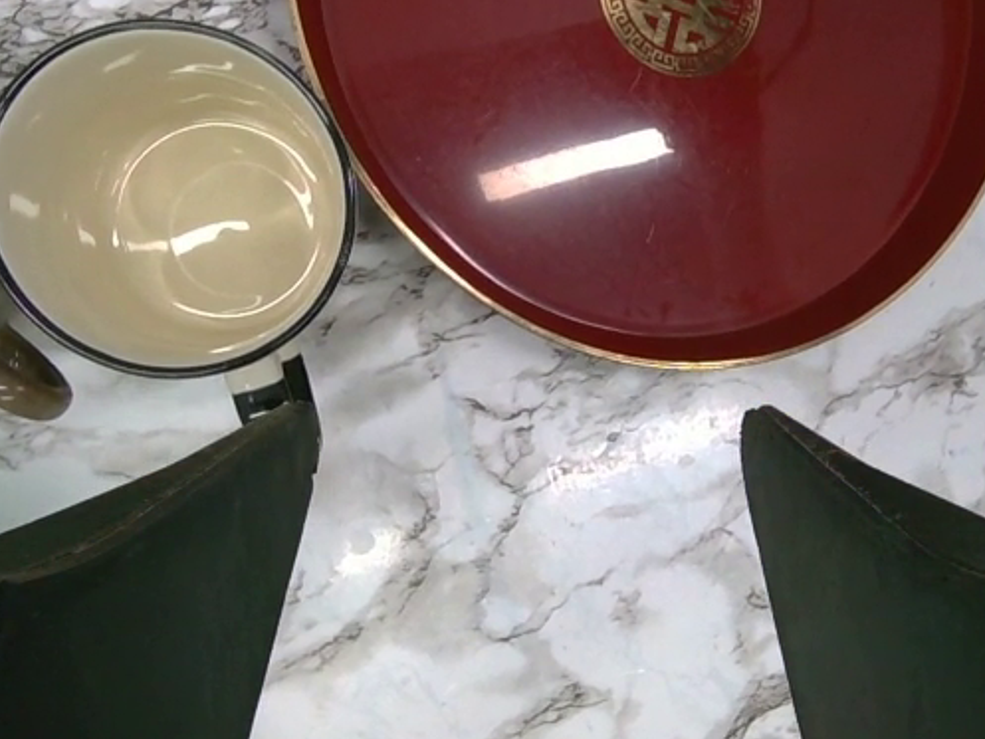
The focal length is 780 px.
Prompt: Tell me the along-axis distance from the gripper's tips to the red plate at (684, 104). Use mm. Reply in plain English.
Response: About 188 mm.

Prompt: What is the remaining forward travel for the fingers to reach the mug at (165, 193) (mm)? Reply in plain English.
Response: 127 mm in the pointing direction.

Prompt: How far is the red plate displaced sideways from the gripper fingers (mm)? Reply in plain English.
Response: Around 57 mm to the right.

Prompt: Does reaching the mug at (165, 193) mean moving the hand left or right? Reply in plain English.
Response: That's left.

